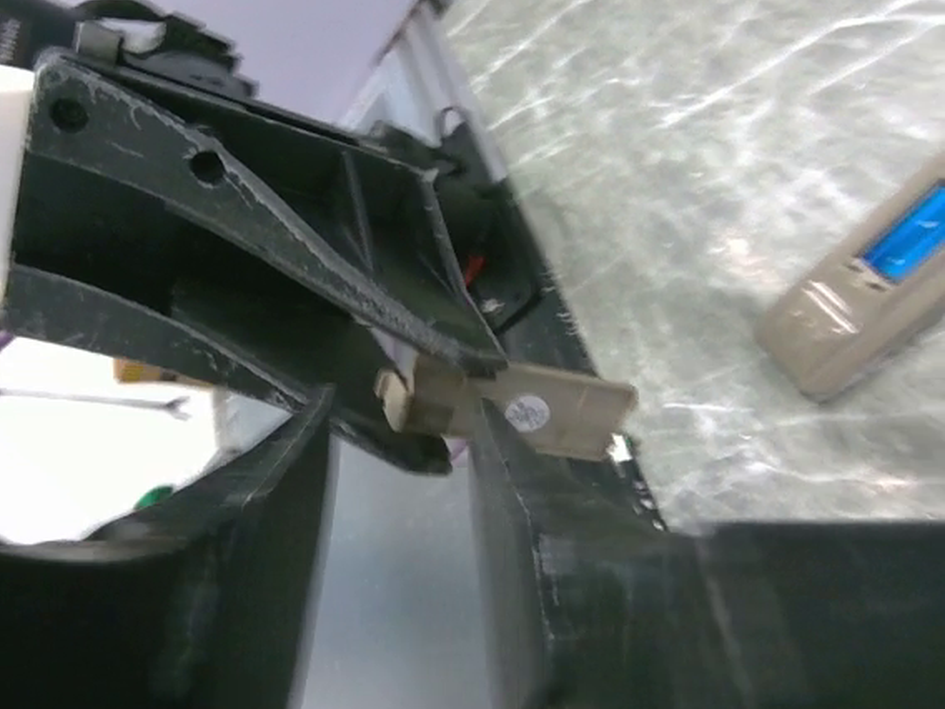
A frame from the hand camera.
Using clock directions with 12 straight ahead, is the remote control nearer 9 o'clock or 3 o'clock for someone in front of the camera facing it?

9 o'clock

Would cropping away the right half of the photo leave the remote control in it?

no

